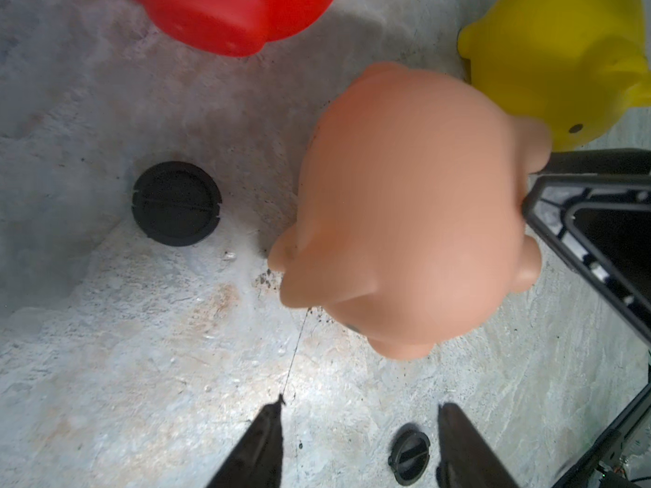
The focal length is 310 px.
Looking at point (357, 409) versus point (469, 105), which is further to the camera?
point (357, 409)

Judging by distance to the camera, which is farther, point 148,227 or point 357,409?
point 357,409

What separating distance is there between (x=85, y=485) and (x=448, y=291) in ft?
0.568

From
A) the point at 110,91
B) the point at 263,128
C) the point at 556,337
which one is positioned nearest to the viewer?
the point at 110,91

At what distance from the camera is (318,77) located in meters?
0.182

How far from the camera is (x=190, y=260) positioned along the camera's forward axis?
0.523 ft

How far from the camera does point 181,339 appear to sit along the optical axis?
16.0 centimetres

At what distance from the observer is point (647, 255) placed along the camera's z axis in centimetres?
9.7

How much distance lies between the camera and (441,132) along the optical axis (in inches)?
3.73

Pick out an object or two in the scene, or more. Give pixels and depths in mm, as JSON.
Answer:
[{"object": "yellow piggy bank", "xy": [562, 49], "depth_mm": 174}]

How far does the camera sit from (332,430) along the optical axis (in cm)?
20.2

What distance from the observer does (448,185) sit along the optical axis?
0.094 metres

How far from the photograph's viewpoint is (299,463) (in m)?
0.193

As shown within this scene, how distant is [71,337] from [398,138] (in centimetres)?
15.1

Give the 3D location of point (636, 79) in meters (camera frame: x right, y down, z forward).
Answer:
(0.172, -0.085, 0.153)

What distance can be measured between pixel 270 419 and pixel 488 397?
10.42 inches

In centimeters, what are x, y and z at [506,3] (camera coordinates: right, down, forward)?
(12.1, -15.1, 19.3)

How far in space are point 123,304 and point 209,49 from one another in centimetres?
11.0
